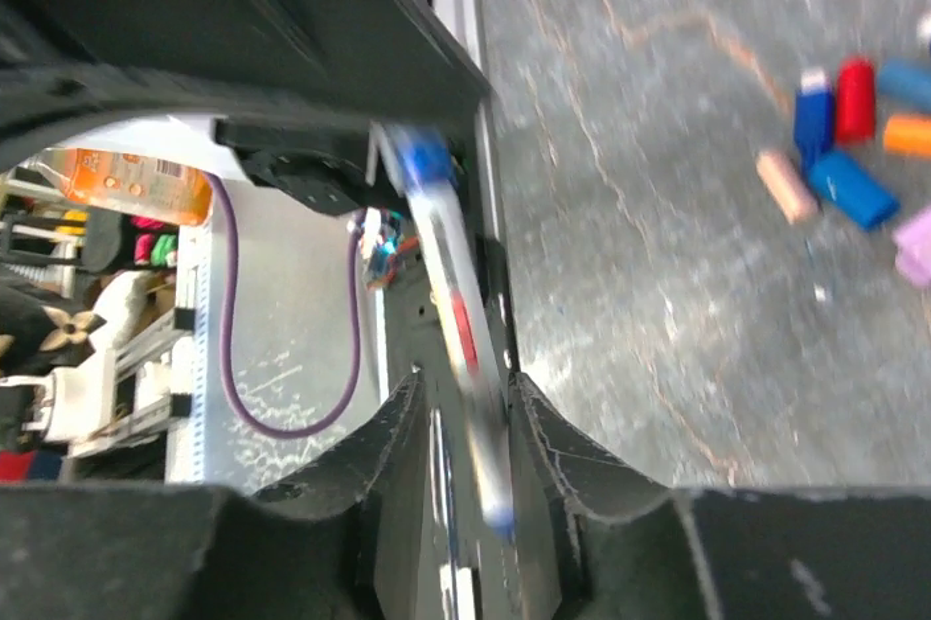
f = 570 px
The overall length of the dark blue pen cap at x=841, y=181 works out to 0.033 metres.
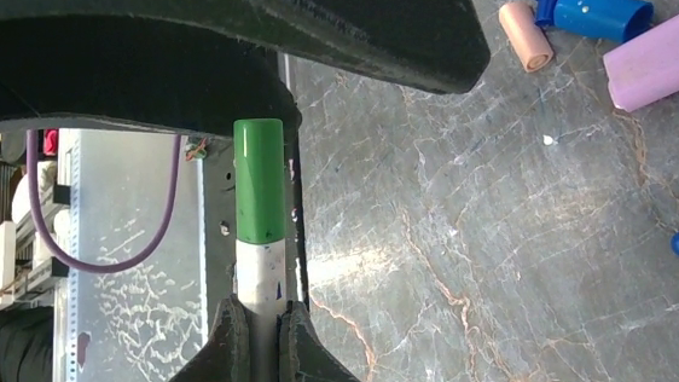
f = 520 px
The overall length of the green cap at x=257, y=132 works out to 0.030 metres.
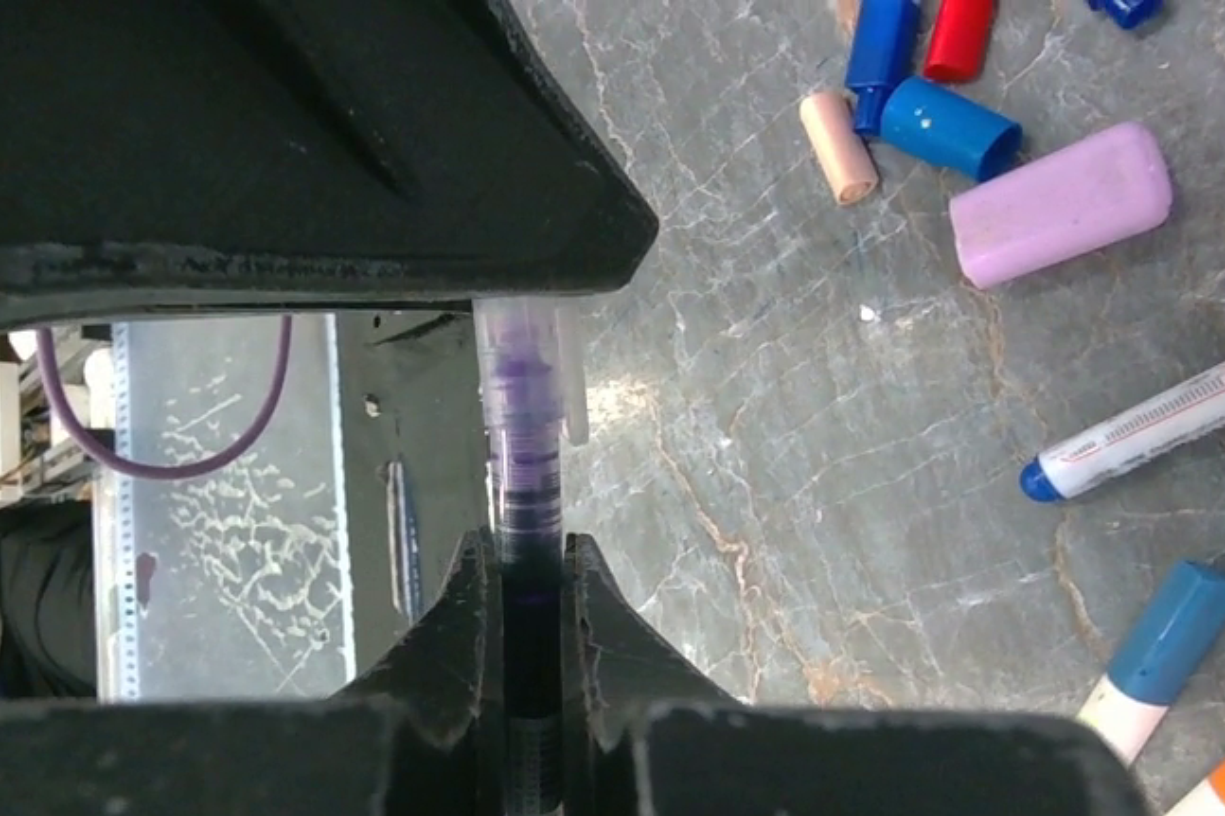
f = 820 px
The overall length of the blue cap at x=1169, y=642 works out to 0.031 metres.
